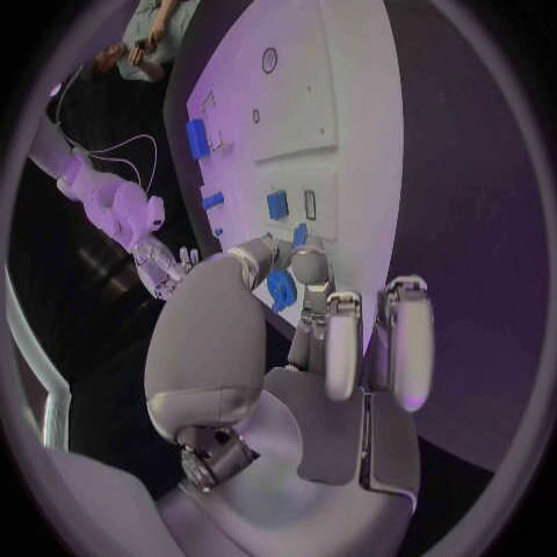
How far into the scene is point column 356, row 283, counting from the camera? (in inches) 6.0 inches.
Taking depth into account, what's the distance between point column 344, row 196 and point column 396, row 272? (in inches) 2.8 inches.
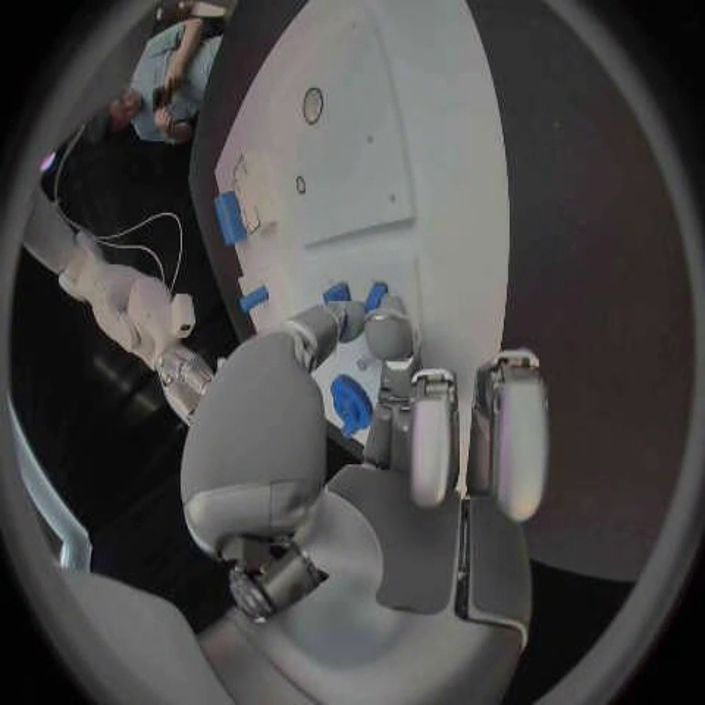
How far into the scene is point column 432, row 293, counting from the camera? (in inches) 4.6 inches.
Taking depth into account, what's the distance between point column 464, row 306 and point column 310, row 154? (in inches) 5.4 inches.
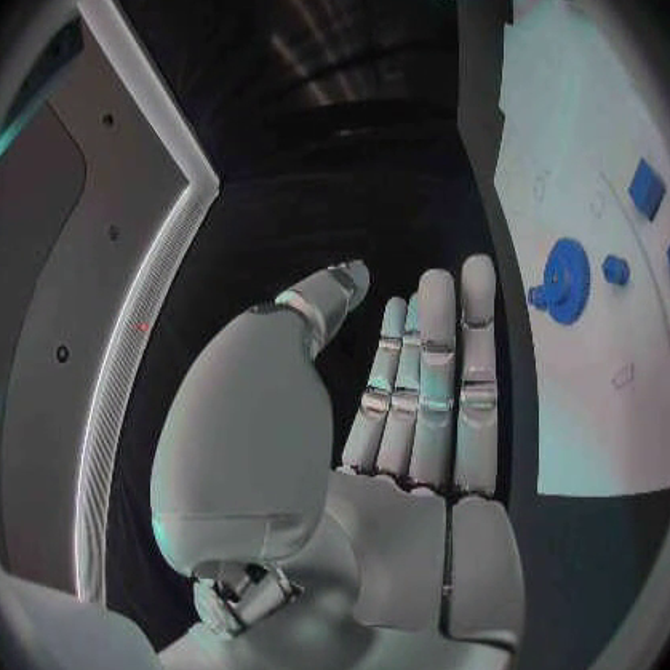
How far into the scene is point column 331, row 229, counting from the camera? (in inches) 35.1 inches.
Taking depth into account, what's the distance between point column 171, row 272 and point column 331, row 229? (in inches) 46.3 inches.
